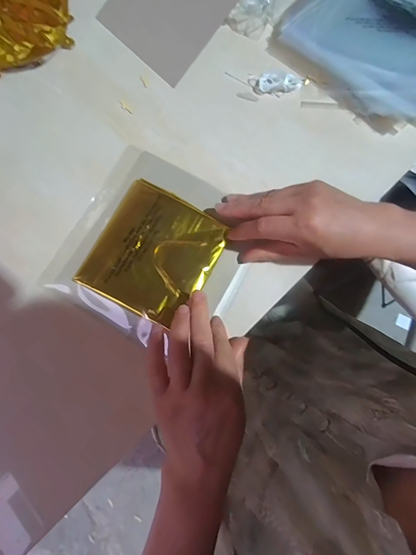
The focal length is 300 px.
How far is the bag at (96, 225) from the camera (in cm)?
33.3
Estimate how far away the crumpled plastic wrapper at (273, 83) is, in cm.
38.4
